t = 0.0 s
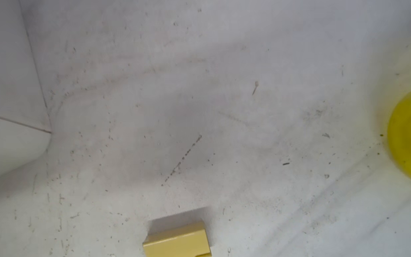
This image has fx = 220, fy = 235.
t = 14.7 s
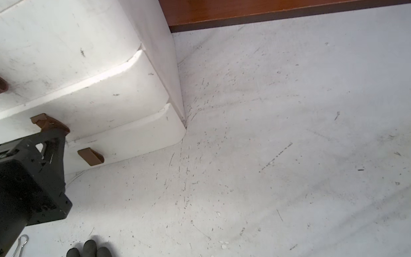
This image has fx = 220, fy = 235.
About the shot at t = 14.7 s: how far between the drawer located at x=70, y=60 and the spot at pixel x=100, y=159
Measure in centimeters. Roughly 15.8 centimeters.
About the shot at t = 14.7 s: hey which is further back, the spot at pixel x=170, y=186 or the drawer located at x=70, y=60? That's the spot at pixel x=170, y=186.
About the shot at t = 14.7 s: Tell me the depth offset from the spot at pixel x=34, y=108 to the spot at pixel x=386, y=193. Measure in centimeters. I'd say 5.1 centimeters.
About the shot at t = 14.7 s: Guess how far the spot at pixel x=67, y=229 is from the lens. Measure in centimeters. About 30.7 centimeters from the camera.
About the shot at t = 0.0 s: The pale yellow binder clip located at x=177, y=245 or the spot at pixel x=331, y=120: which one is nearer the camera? Should be the pale yellow binder clip located at x=177, y=245.
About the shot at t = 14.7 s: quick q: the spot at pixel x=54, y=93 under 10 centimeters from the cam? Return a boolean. false
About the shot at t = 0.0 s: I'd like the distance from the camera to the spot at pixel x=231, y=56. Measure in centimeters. 21.8 centimeters.
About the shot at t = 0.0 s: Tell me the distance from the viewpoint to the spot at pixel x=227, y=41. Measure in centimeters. I'd estimate 22.1 centimeters.
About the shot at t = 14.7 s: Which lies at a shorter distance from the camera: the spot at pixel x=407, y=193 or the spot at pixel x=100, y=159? The spot at pixel x=407, y=193 is nearer the lens.
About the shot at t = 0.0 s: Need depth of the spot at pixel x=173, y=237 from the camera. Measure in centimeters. 16.8 centimeters.
